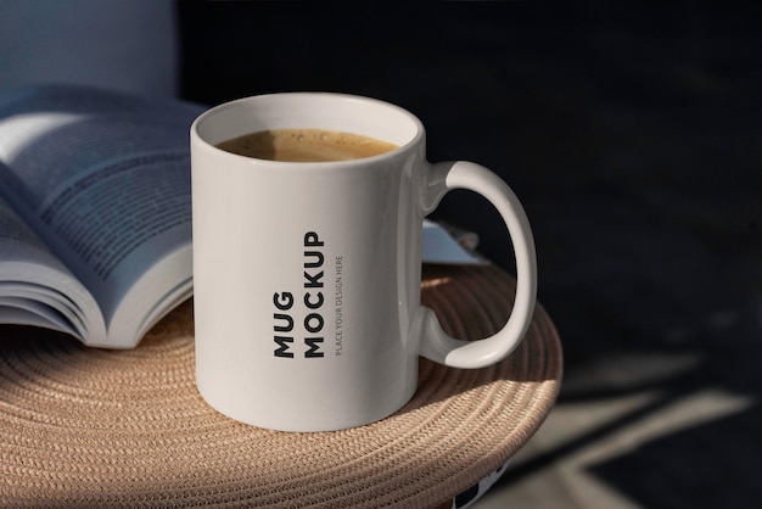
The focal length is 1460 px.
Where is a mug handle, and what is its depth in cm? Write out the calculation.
Pixel: (522, 256)
Opposite edges: (483, 168), (483, 365)
Size in the image = 365 − 168 = 197 px
Real size ≈ 6.9 cm
Distance from the camera = focal length × real size / size in the image = 1460 × 6.9 / 197 = 51.1 cm
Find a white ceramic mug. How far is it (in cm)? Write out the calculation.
Pixel: (328, 266)
Opposite edges: (325, 95), (328, 429)
Size in the image = √((328 − 325)² + (429 − 95)²) = 334 px
Real size ≈ 11.3 cm
Distance from the camera = focal length × real size / size in the image = 1460 × 11.3 / 334 = 49.4 cm
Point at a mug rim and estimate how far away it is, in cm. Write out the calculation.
Pixel: (309, 96)
Opposite edges: (192, 123), (424, 128)
Size in the image = √((424 − 192)² + (128 − 123)²) = 232 px
Real size ≈ 8.0 cm
Distance from the camera = focal length × real size / size in the image = 1460 × 8.0 / 232 = 50.3 cm
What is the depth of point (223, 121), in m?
0.514
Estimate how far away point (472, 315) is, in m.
0.596
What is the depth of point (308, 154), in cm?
52.5
